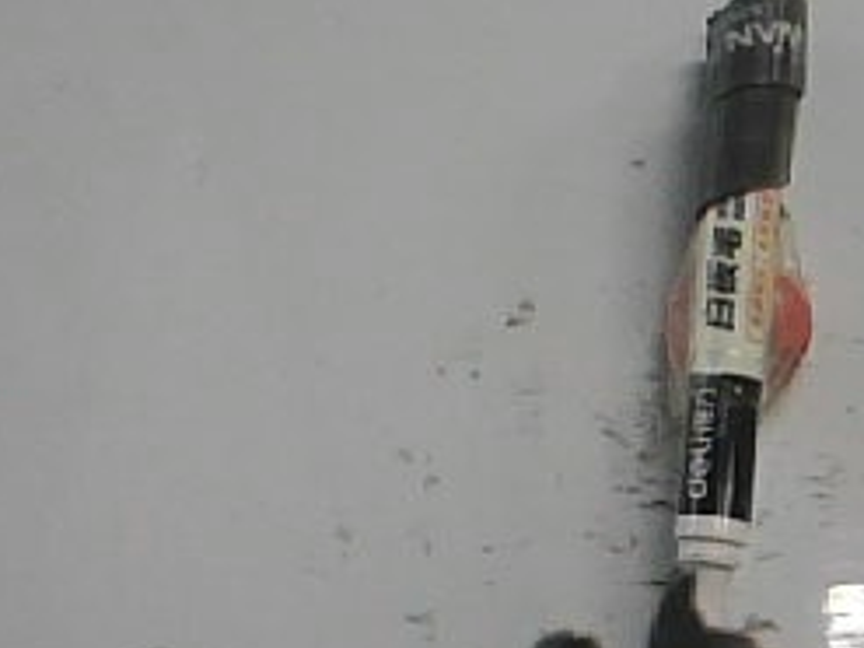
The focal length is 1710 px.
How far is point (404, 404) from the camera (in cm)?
35.8
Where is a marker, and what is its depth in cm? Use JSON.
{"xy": [739, 320], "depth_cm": 33.2}
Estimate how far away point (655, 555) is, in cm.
35.0
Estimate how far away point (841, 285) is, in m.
0.360
